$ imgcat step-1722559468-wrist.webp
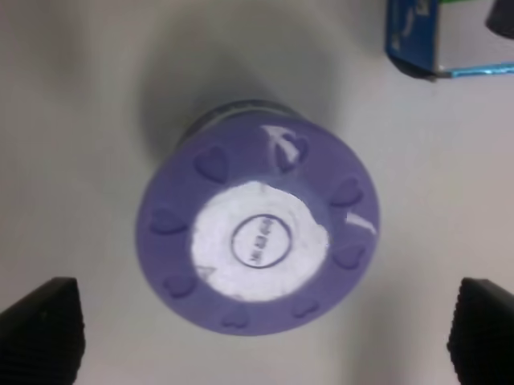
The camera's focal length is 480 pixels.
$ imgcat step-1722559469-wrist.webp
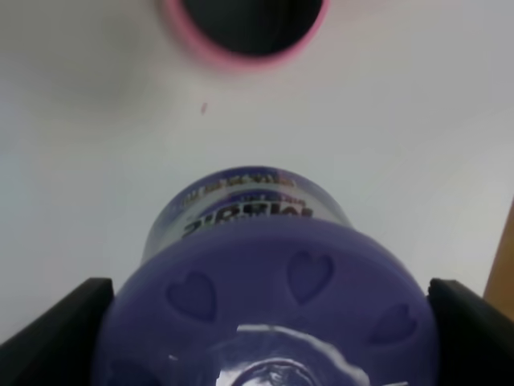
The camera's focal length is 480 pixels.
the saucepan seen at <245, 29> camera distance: 285 millimetres
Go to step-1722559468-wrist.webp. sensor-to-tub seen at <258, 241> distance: 144 millimetres
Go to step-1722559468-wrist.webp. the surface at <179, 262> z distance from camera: 144 millimetres
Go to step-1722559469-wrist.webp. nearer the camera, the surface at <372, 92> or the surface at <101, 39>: the surface at <101, 39>
